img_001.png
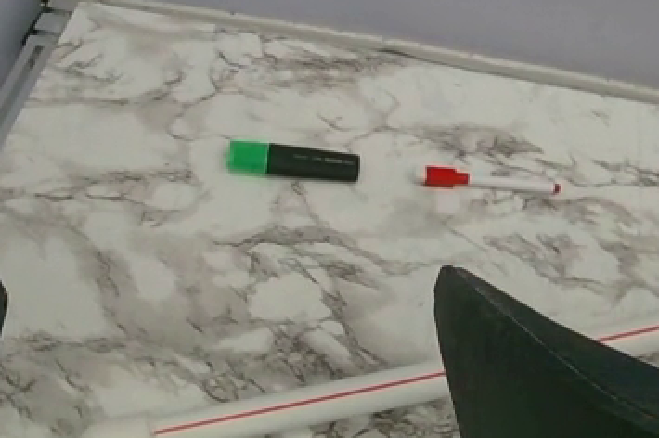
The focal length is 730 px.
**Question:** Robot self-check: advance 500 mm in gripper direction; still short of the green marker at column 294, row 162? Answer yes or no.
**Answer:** No

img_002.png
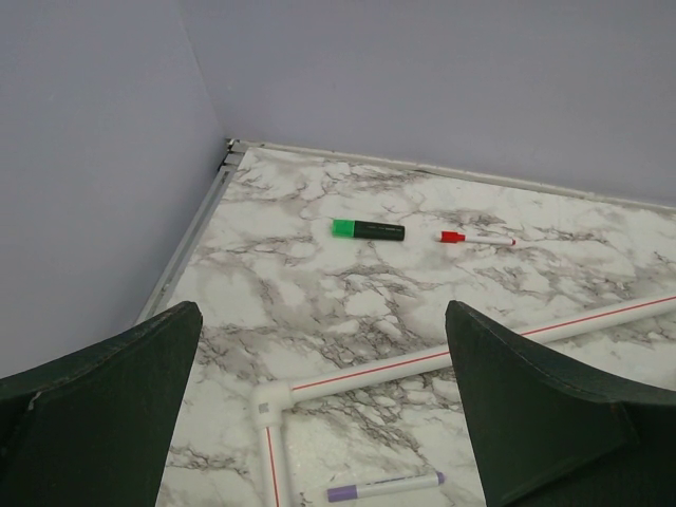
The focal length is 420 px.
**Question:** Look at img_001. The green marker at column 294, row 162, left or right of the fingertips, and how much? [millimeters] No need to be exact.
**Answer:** right 41

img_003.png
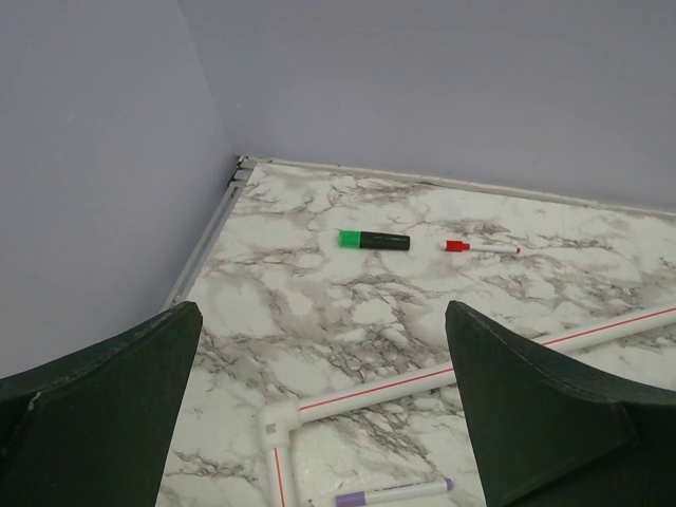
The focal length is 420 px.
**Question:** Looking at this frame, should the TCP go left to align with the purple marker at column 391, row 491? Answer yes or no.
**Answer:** No

